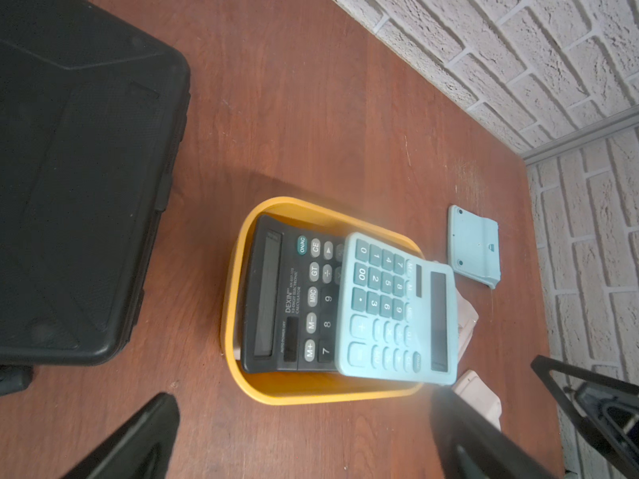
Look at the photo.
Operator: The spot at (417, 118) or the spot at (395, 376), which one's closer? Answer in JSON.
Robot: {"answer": "spot at (395, 376)"}
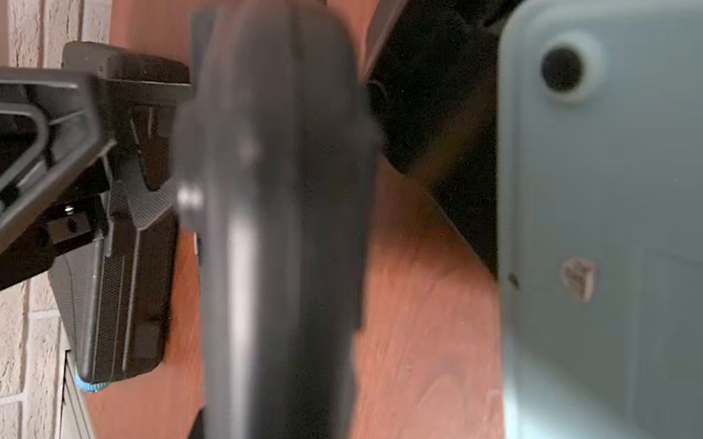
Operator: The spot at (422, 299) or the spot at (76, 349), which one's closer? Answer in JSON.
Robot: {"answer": "spot at (422, 299)"}
